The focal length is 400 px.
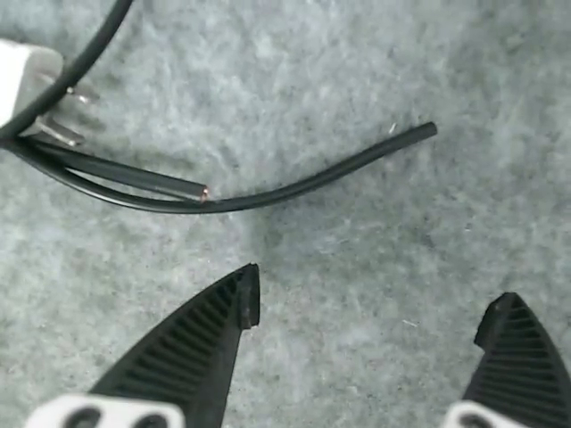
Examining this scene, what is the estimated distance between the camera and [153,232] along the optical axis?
125mm

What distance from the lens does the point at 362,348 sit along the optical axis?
0.135 metres

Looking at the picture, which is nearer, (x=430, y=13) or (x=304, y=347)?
(x=430, y=13)

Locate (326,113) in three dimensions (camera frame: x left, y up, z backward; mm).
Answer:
(-10, 30, -118)

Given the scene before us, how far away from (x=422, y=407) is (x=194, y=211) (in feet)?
0.336

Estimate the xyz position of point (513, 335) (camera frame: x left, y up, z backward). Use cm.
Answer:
(-5.2, -2.9, -9.6)

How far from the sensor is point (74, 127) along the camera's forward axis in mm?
118

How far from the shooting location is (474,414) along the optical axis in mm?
73

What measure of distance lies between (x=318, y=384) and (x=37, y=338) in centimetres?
9.5

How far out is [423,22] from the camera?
0.373ft

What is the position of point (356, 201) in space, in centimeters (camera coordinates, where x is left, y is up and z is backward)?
(-1.9, 0.4, -12.4)

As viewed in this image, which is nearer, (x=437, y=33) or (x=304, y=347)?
(x=437, y=33)

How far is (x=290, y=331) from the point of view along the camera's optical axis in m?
0.133

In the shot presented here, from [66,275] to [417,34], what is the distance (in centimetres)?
12.9

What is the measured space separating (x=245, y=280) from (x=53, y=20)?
3.52 inches

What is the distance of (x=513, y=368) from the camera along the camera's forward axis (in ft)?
0.282

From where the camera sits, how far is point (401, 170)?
0.400ft

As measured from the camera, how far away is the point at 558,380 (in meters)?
0.082

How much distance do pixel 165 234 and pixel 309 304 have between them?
5.1 cm

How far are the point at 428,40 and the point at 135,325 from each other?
126mm
